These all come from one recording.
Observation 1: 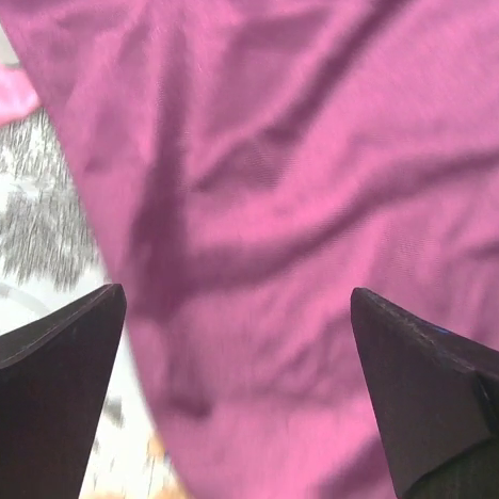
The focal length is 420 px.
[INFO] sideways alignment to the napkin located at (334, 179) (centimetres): right: 5.0
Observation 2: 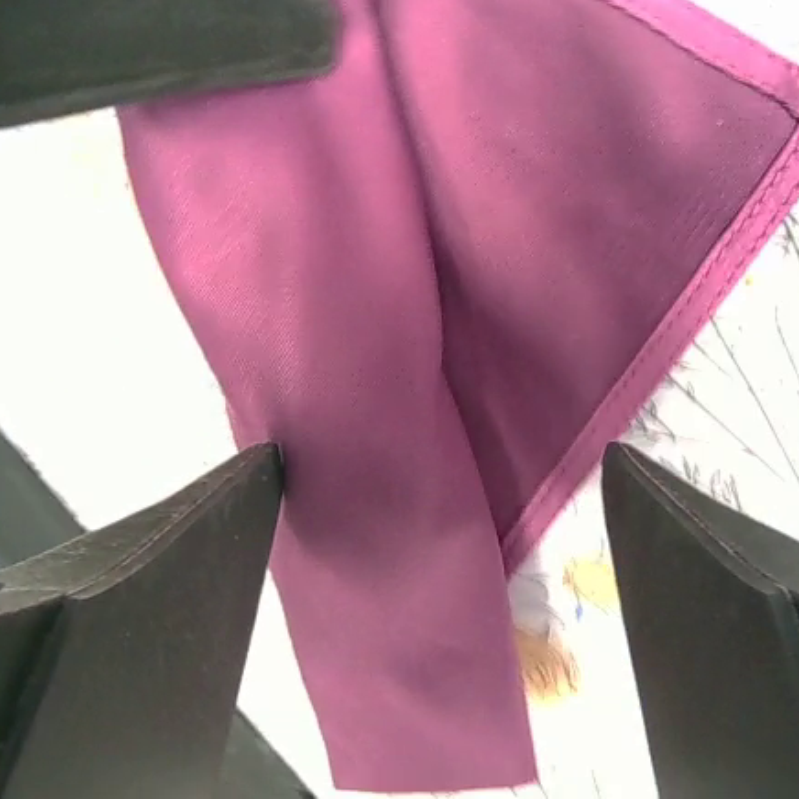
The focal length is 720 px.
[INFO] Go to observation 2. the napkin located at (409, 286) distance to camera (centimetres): 15.2
